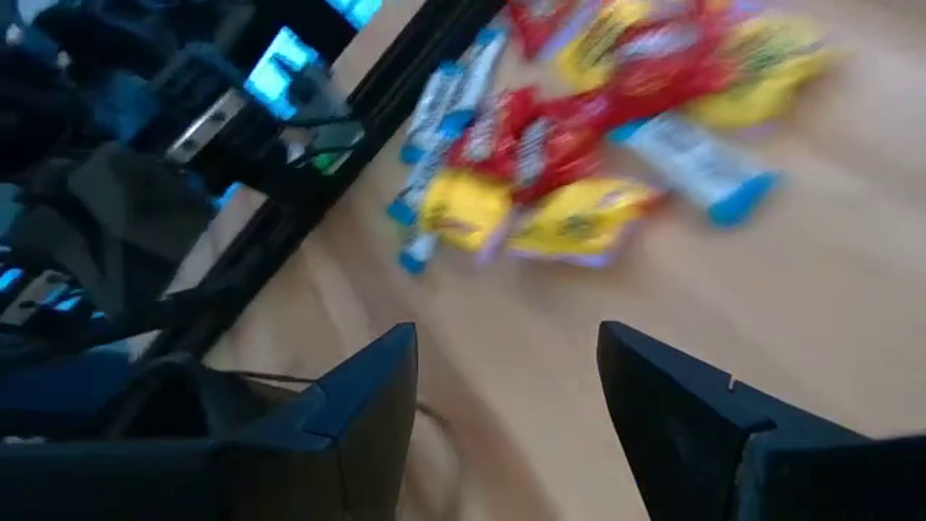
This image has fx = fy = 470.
Prompt: If I'm looking through this camera, how far away is the yellow candy @ (576, 225)? I need it in cm.
Response: approximately 27.6 centimeters

Prompt: How long is it, the red pack @ (483, 149)? I need it in cm.
Response: approximately 7.6 centimeters

Prompt: Estimate the camera's range to the yellow-wrapped candy @ (468, 200). I need it in cm.
Response: approximately 33.4 centimeters

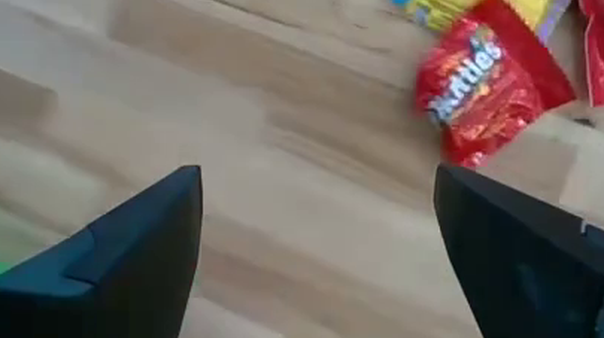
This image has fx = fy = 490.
Prompt: If I'm looking through this camera, how far away is the red candy packet @ (489, 81)? I need it in cm.
Response: approximately 26.1 centimeters

